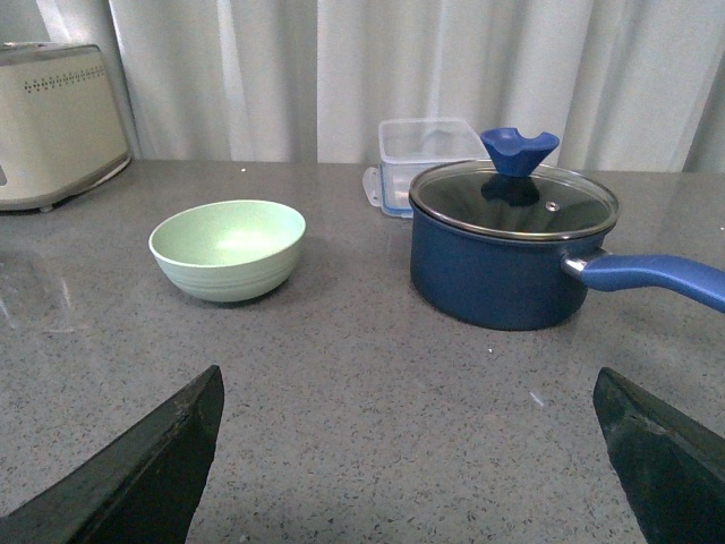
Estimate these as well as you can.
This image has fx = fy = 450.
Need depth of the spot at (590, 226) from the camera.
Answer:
31.9 cm
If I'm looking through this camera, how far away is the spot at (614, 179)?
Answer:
67.8 cm
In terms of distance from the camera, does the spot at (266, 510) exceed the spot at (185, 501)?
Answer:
yes
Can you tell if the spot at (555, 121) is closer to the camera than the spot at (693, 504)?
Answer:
no
